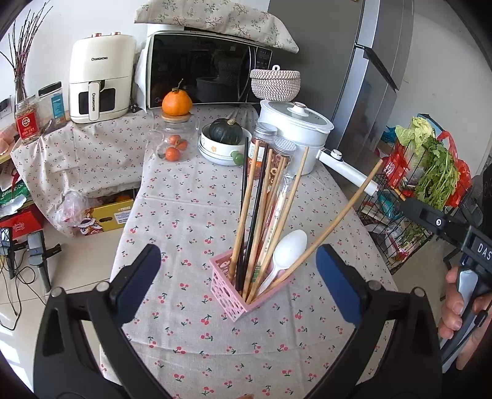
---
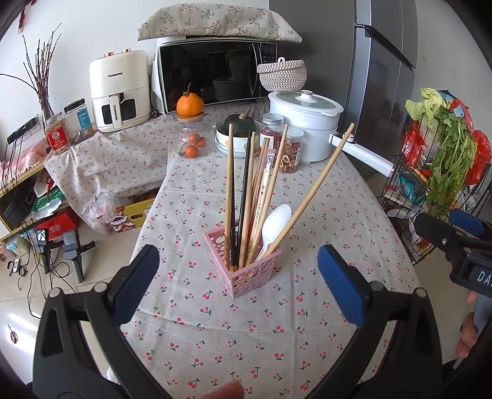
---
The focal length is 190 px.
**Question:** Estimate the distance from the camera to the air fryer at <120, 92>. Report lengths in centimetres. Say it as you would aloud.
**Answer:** forty-eight centimetres

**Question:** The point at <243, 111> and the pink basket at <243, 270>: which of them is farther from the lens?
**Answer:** the point at <243, 111>

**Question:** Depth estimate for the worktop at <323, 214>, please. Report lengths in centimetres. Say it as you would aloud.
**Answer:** forty centimetres

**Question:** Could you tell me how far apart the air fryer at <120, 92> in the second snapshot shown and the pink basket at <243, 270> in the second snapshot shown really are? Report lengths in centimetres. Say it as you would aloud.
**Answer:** sixty-five centimetres

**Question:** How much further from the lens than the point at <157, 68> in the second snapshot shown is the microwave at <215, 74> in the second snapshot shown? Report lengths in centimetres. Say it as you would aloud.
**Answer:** nine centimetres

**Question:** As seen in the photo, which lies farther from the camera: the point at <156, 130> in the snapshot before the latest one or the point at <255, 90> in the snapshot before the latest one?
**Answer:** the point at <255, 90> in the snapshot before the latest one

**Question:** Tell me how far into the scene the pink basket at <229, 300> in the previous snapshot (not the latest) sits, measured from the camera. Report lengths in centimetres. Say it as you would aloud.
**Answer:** twenty-one centimetres

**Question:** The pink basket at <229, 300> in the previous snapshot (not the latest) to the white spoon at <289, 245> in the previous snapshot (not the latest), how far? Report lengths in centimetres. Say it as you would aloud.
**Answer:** ten centimetres

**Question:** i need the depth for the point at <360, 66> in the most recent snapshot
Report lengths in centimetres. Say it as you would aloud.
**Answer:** forty-six centimetres

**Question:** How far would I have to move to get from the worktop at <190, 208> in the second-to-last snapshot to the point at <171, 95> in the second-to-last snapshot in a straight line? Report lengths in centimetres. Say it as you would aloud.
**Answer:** twenty-nine centimetres

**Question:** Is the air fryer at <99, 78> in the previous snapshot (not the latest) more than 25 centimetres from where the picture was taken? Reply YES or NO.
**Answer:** YES

